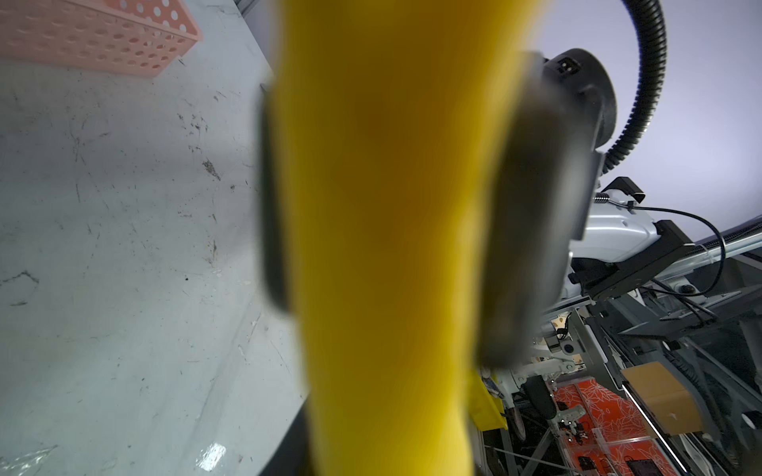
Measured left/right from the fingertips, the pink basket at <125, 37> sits 234 millimeters left.
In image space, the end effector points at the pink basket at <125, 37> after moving up.
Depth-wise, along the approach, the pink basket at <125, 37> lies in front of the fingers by 249 millimeters.
